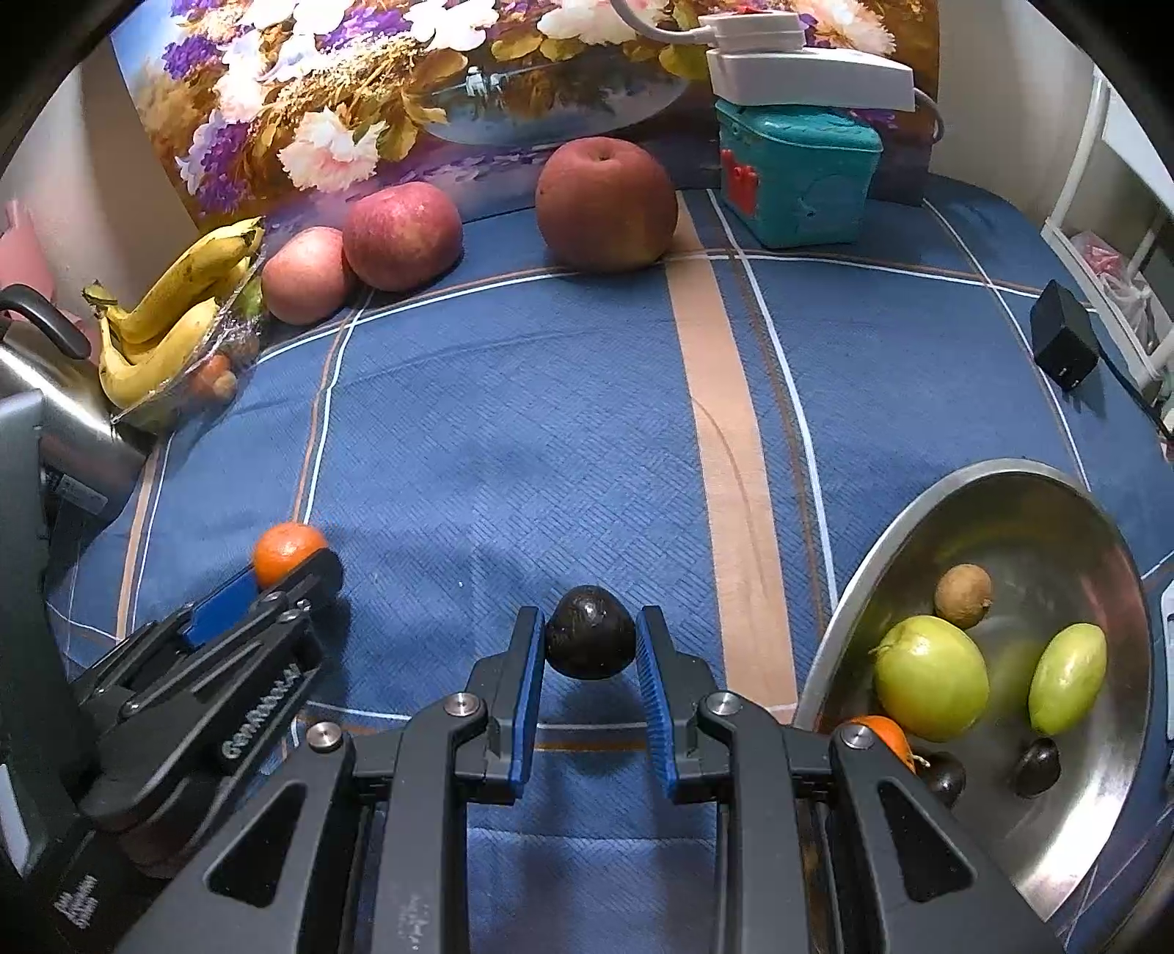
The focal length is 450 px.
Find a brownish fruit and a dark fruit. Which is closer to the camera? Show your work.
Brownish fruit: pixel (605, 200), depth ≈ 17.8 cm
Dark fruit: pixel (588, 630), depth ≈ 11.7 cm
Compare the depths: 11.7 < 17.8
Closer to the camera: dark fruit
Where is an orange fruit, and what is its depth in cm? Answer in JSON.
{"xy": [283, 548], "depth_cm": 15.6}
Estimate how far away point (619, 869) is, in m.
0.124
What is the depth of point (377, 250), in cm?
21.3
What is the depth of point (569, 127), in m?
0.214
